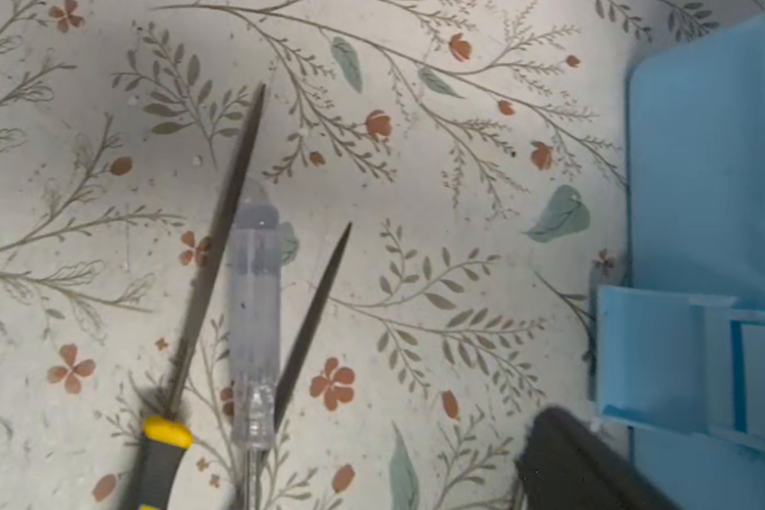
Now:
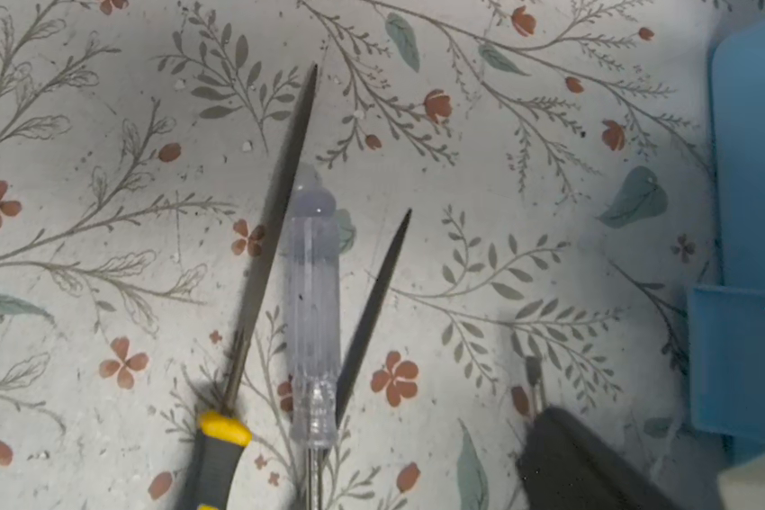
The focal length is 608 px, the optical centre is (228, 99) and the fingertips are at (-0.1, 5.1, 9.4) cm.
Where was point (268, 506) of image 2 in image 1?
[209, 507]
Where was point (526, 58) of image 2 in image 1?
[461, 81]
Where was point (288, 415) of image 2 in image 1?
[229, 419]
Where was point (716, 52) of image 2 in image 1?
[632, 79]
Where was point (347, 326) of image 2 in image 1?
[287, 334]
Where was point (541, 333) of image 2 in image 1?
[471, 341]
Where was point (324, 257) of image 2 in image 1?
[267, 268]
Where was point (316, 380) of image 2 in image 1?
[256, 384]
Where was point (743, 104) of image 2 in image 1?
[651, 125]
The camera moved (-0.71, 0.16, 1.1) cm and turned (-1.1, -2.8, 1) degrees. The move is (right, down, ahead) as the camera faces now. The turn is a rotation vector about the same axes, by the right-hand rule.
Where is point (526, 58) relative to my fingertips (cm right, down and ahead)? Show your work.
In image 1: (461, 81)
Lens distortion: small
Corrected for the turn = (461, 81) rotated by (1.1, 2.8, -1) degrees = (496, 64)
Disparity in x = 496 − 526 = -30 px
Pixels from centre = 496 − 228 = 268 px
Depth = (focal length × move right − pixels from centre × move ahead) / disparity = (608 × (-0.71) − 268 × 1.1) / (-30) = (-431.68 − 294.8) / (-30) = -726.48 / (-30) = 24.2 cm
Right of the camera = (x − centre x) × depth / focal length = (526 − 228) × 24.2 / 608 = 11.9 cm
Down from the camera = (y − centre y) × depth / focal length = (58 − 99) × 24.2 / 608 = -1.6 cm
Offset = (right, down, depth) − fingertips = (11.9, -1.6, 24.2) − (-0.1, 5.1, 9.4) = (12.0, -6.7, 14.8) cm
If I closed now, would that point be between the fingertips? no
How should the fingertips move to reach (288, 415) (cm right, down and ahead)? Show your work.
In image 1: (229, 419)
Lens distortion: small
Corrected for the turn = (229, 419) rotated by (1.1, 2.8, -1) degrees = (264, 404)
Disparity in x = 264 − 288 = -24 px
Pixels from centre = 264 − 228 = 36 px
Depth = (focal length × move right − pixels from centre × move ahead) / disparity = (608 × (-0.71) − 36 × 1.1) / (-24) = (-431.68 − 39.6) / (-24) = -471.28 / (-24) = 19.6 cm
Right of the camera ≈ 1.9 cm
Down from the camera ≈ 9.6 cm
Offset = (right, down, depth) − fingertips = (1.9, 9.6, 19.6) − (-0.1, 5.1, 9.4) = (2.0, 4.5, 10.2) cm
If I closed now, would that point be between the fingertips? no
